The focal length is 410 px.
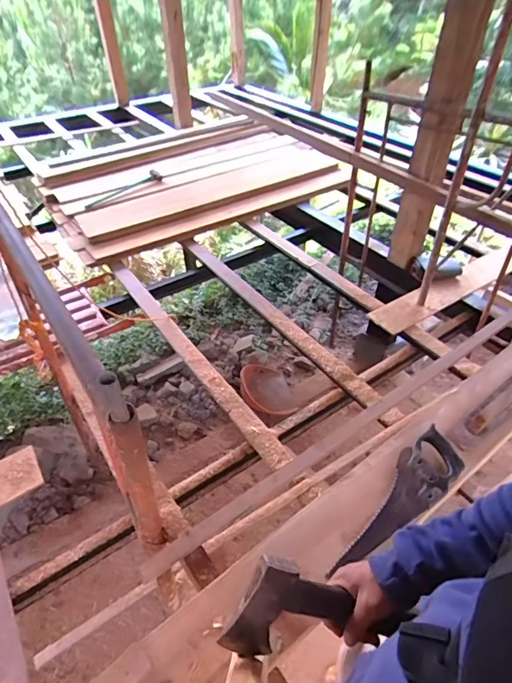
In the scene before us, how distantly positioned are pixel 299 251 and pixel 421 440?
176.4cm

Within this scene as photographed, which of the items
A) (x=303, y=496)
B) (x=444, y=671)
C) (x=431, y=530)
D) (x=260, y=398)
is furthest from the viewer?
(x=260, y=398)

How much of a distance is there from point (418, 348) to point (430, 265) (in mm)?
422

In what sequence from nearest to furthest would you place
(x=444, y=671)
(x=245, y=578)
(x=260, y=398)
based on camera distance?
(x=444, y=671) < (x=245, y=578) < (x=260, y=398)

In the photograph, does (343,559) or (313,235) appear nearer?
(343,559)

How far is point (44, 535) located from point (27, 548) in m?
0.085

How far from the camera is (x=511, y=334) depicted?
6.056ft

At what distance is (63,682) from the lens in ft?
5.598

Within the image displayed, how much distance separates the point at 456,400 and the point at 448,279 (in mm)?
1396

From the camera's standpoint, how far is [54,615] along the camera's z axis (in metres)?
1.878

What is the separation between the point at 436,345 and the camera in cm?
193.6

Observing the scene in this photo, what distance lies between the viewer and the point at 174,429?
102.88 inches

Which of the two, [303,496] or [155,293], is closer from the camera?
[303,496]

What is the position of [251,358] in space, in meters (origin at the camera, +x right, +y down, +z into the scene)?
(-0.033, 0.119, 2.953)

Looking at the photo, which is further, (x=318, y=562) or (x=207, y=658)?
(x=318, y=562)

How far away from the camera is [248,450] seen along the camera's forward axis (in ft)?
5.385

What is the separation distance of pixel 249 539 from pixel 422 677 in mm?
1965

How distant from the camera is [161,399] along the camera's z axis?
9.029 ft

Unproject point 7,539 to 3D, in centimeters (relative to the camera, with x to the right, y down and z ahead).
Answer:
(-123.1, 98.2, 205.3)

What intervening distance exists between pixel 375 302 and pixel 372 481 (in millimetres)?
1465

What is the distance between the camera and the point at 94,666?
1.769 meters

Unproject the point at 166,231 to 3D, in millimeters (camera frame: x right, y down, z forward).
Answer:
(-582, -710, 2677)

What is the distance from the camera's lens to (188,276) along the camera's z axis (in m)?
2.583
